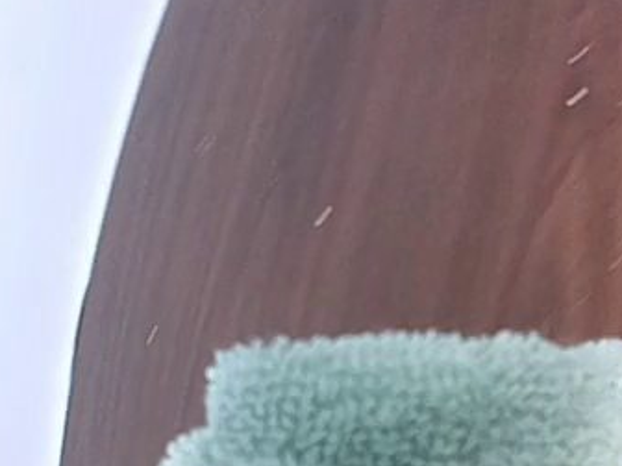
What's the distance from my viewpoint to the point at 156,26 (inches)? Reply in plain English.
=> The point at 156,26 sits 24.2 inches from the camera.
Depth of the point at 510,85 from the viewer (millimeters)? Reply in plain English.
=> The point at 510,85 sits 279 millimeters from the camera.
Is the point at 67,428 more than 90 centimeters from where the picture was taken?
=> no
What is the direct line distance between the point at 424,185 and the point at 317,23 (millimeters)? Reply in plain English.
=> The distance separating the point at 424,185 and the point at 317,23 is roughly 159 millimeters.
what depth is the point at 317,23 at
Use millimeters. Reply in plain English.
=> The camera is separated from the point at 317,23 by 396 millimeters.
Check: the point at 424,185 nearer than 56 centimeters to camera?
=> yes
